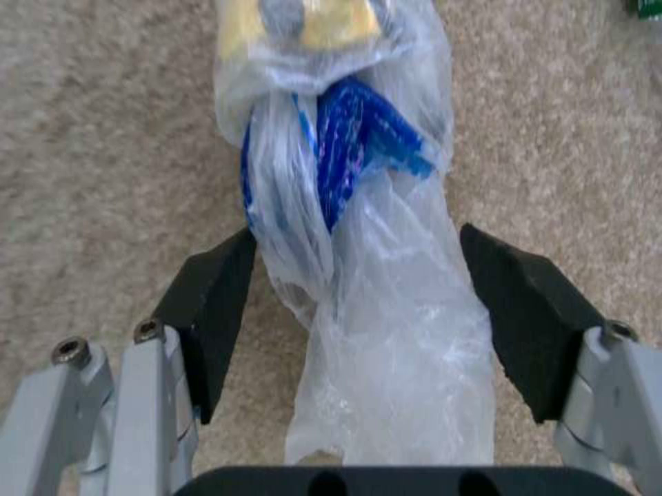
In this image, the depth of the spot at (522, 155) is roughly 15.9 centimeters.
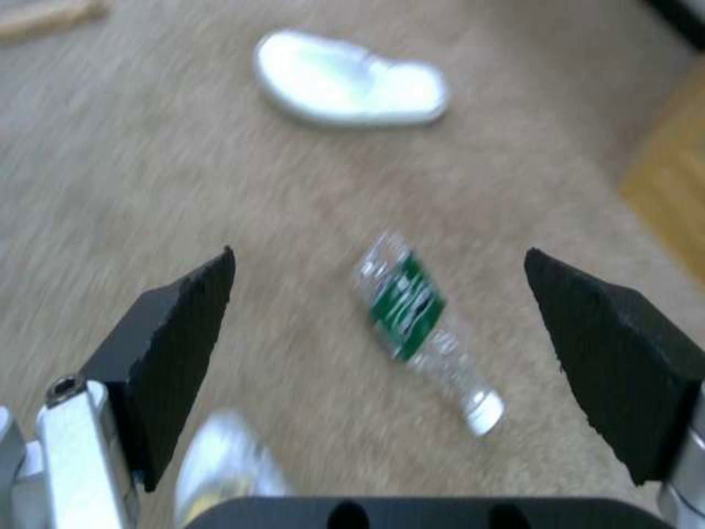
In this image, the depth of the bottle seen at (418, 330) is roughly 32.7 centimeters.
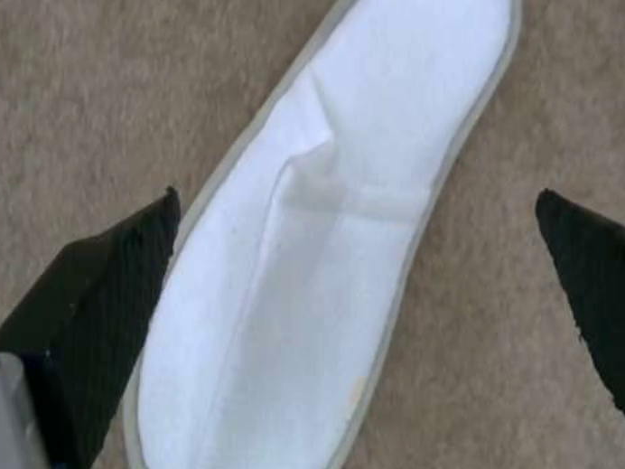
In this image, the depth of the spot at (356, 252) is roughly 21.6 centimeters.
